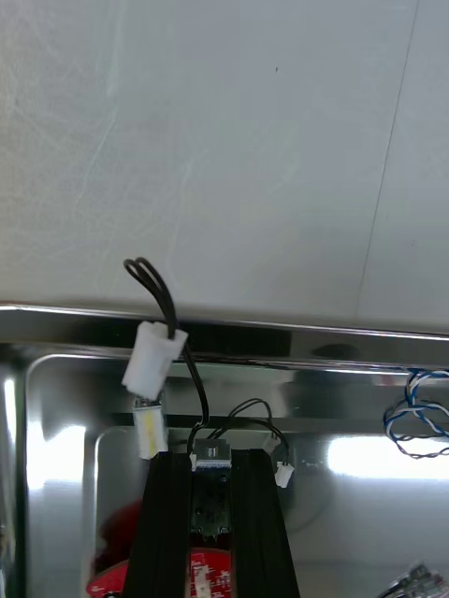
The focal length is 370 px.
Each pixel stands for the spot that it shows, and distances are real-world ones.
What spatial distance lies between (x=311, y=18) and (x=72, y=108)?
8.4 centimetres

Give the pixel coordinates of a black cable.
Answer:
(192, 374)

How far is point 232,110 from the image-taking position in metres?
0.12

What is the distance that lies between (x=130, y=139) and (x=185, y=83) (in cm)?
2.6

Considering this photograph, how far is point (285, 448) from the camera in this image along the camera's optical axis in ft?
0.52

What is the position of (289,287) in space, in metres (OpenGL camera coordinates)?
(0.029, 0.001, -0.142)

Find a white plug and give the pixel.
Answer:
[154, 360]

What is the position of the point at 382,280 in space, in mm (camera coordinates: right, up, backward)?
(66, 4, -146)

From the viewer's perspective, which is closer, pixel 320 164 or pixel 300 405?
pixel 320 164

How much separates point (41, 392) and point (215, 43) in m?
0.14

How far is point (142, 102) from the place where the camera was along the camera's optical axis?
12.1 centimetres

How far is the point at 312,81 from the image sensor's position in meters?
0.12

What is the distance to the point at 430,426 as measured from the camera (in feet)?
0.54

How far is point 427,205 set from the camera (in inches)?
5.50

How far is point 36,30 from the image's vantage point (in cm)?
11.3

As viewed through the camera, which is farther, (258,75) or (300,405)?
(300,405)

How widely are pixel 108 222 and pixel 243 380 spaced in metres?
0.08

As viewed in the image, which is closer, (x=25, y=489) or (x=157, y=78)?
(x=157, y=78)

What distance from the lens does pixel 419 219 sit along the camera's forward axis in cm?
14.1
